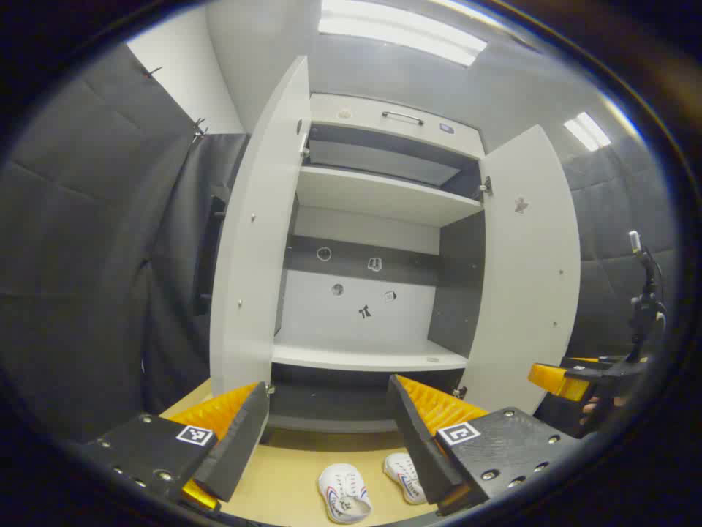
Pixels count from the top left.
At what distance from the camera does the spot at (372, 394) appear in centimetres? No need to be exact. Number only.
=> 63
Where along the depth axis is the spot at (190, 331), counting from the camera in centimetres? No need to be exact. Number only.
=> 66
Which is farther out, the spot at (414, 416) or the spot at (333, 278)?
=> spot at (333, 278)
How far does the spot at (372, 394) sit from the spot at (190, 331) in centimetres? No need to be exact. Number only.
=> 67
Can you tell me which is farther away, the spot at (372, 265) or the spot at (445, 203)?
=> spot at (372, 265)
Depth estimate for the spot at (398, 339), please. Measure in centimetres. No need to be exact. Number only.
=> 79
